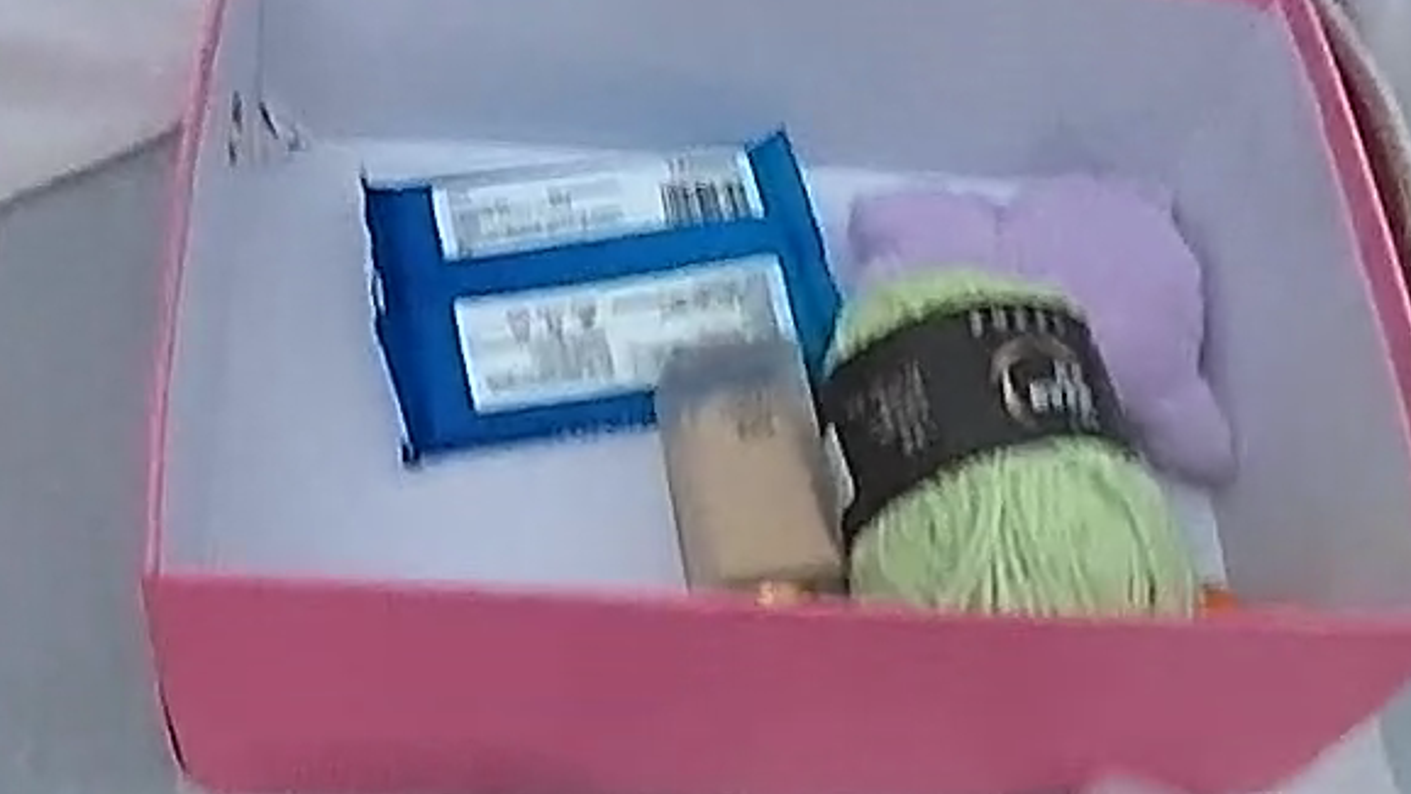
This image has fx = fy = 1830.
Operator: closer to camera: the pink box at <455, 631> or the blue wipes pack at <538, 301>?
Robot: The pink box is closer to the camera.
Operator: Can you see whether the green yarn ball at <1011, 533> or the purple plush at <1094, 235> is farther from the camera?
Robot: The purple plush.
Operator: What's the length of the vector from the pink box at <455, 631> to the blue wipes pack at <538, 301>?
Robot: The distance is about 6.1 inches.
